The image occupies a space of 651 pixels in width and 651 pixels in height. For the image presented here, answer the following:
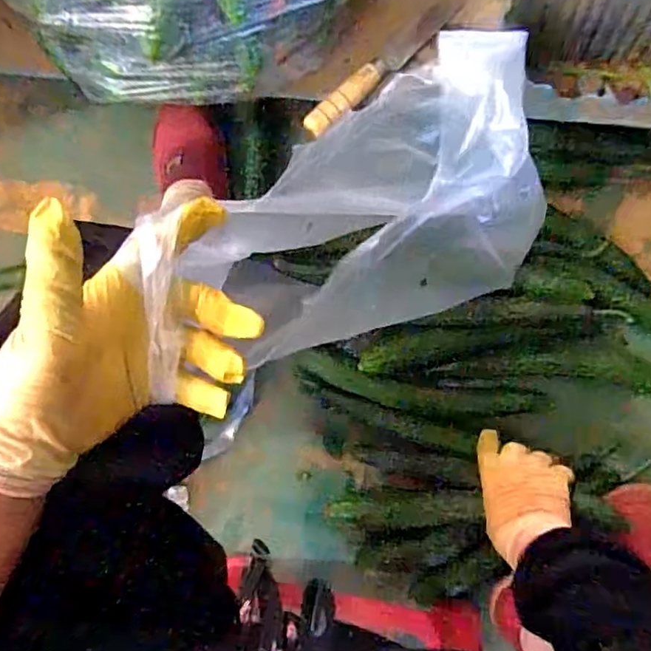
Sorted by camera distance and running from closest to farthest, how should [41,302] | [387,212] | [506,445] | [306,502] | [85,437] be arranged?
[41,302]
[85,437]
[387,212]
[506,445]
[306,502]

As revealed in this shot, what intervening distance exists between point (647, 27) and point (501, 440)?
471 millimetres

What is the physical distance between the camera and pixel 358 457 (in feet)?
2.276

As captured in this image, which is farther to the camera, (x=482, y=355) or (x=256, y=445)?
(x=256, y=445)

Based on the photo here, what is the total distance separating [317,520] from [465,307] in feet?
1.037

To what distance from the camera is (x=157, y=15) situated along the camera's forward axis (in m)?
0.424

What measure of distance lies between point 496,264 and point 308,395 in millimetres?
273

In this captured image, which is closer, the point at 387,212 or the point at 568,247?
the point at 387,212

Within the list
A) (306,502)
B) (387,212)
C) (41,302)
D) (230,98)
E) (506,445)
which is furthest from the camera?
(306,502)

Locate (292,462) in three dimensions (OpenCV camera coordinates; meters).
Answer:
(-0.040, 0.169, 0.711)

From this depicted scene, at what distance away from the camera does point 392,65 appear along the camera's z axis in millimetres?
537

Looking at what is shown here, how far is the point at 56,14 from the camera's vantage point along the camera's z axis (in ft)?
1.414

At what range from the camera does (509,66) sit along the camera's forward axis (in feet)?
1.313

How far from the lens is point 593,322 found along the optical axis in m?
0.631

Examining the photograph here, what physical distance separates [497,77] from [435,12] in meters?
0.195

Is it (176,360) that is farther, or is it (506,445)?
(506,445)

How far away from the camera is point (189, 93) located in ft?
1.728

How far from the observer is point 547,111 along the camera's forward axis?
537mm

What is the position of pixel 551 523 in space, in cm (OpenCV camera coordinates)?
(20.7, 18.1, 52.2)

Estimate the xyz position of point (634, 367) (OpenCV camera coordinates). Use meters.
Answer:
(0.357, 0.049, 0.653)

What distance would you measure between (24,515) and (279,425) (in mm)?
424

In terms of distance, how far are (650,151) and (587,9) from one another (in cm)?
16.7

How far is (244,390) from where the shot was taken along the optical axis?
26.79 inches
